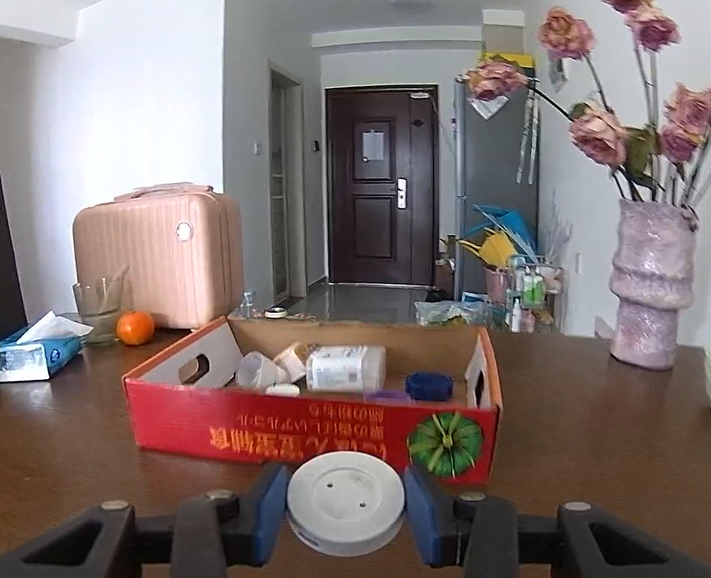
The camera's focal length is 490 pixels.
Distance, the white cup @ (259, 373) to the blue lid @ (427, 386)? (Unit: mm) Answer in JSON. -> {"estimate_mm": 183}
How far into the scene is the tissue pack @ (36, 353), counting from the camera? (Unit: mm) Answer in JSON. -> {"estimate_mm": 571}
how far away is the red cardboard box @ (313, 431) from the camera in this shot
(Unit: mm) Answer in JSON. -> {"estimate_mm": 366}
Am I right that the white bottle @ (345, 367) is closer to the camera than the pink suitcase @ (159, 268), or not? Answer in JSON. -> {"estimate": true}
distance camera the white cup @ (259, 373)
(Unit: mm) Answer in JSON. -> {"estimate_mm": 515}
Does the gap between the lens and the round white disc @ (345, 503) exceed 60 millimetres? Answer in JSON. -> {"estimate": true}
Depth to the spot at pixel (362, 49), please. (Unit: mm) Answer in JSON. -> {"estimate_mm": 4672}
